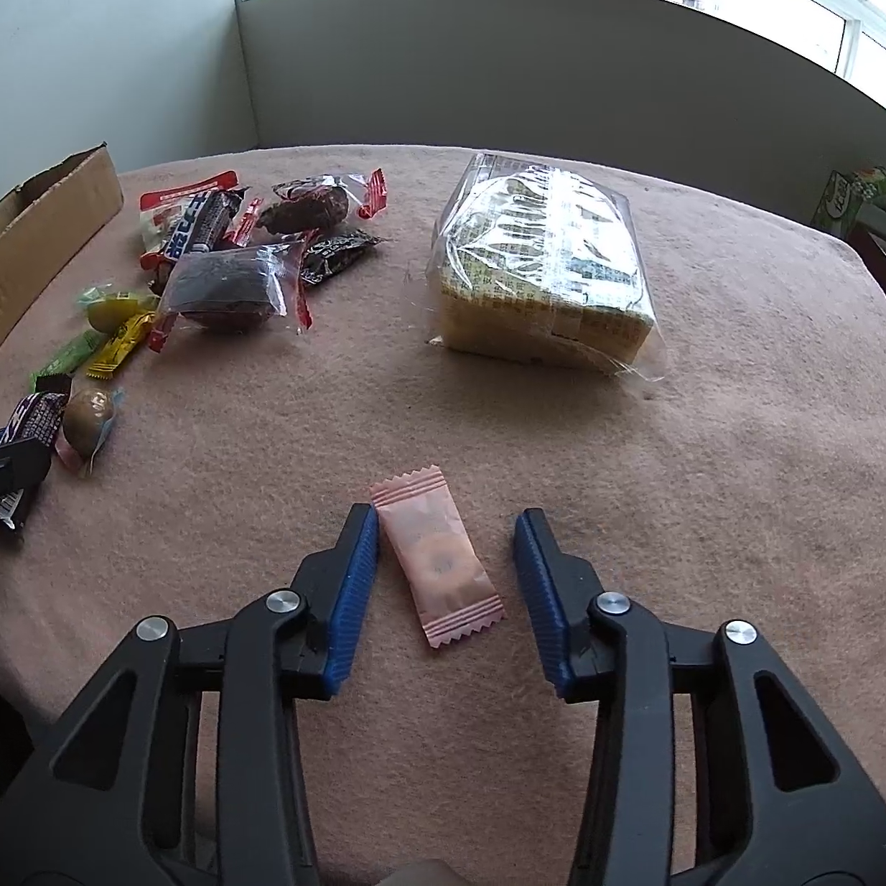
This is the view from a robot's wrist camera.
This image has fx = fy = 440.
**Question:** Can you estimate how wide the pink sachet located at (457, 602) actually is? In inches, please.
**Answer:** ~0.8 in

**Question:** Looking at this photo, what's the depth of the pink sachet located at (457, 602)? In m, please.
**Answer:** ~0.106 m

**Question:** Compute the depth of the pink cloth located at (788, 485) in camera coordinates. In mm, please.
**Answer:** ~124 mm

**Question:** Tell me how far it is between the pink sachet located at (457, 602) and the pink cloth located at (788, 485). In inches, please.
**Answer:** ~5.0 in

